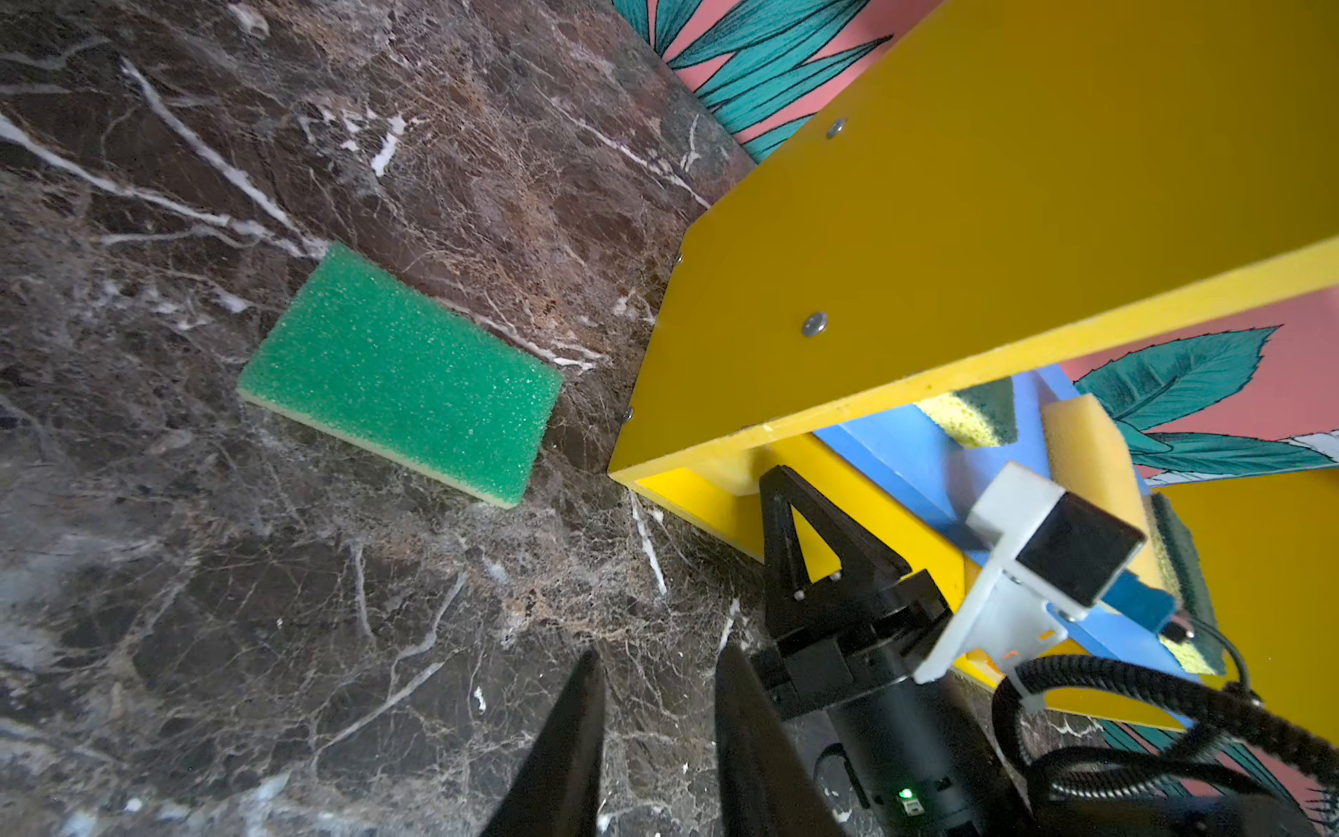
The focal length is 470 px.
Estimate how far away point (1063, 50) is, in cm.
15.1
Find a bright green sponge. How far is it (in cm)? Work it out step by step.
Pixel: (402, 374)
Edge pixels: (374, 452), (439, 304)
Size in pixels = √((439 - 374)² + (452 - 304)²) = 162 px
Real size ≈ 6.8 cm
Depth = focal length · real size / size in pixels = 470 · 6.8 / 162 = 19.7 cm
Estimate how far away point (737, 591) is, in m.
0.310
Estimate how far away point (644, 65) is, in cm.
39.5
